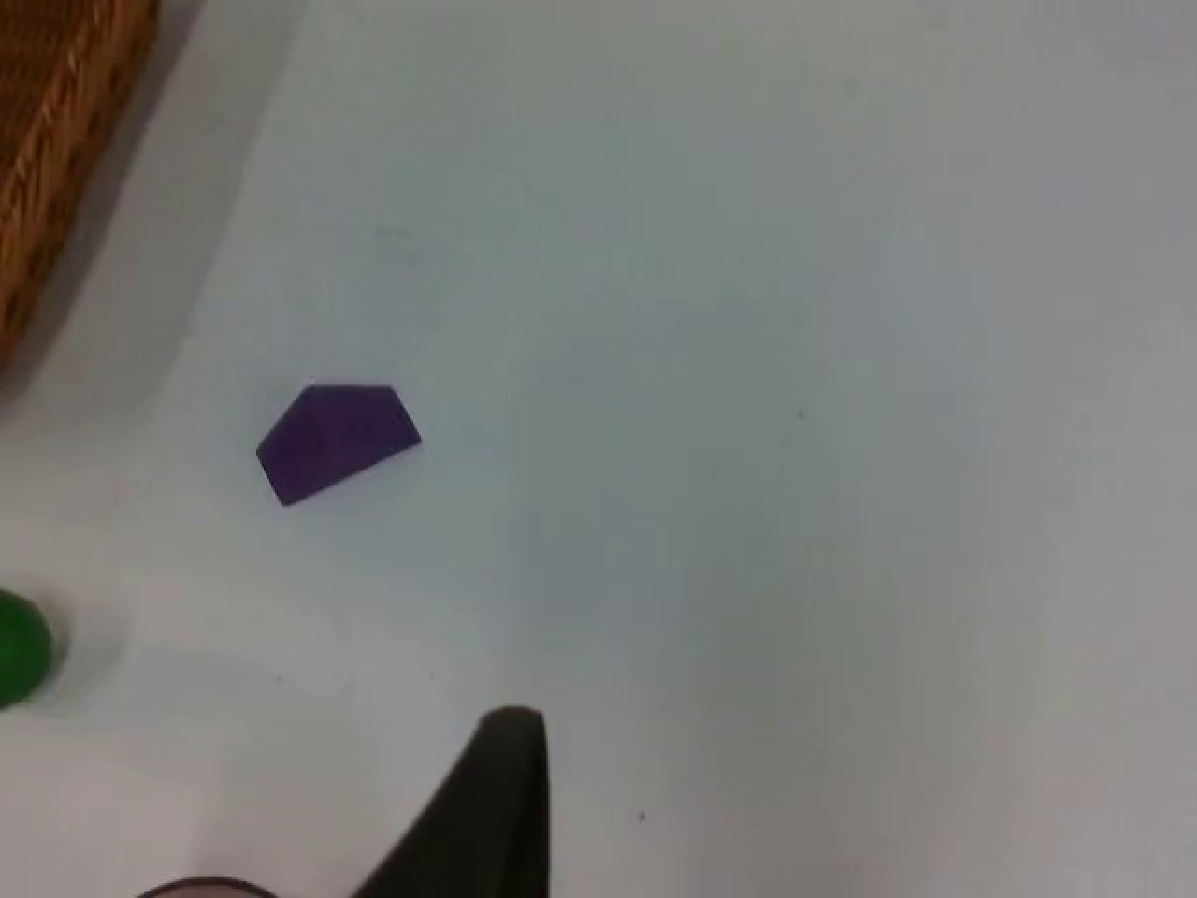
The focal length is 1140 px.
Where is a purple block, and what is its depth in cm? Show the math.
Location: (339, 444)
Opposite edges: (261, 465), (398, 398)
Apparent size = √((398 - 261)² + (465 - 398)²) = 153 px
True size ≈ 5.9 cm
Distance = focal length × true size / apparent size = 1140 × 5.9 / 153 = 44.0 cm
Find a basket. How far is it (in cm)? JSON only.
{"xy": [57, 131], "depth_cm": 44.3}
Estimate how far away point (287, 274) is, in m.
0.485
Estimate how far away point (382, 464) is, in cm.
44.7
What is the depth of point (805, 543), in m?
0.435
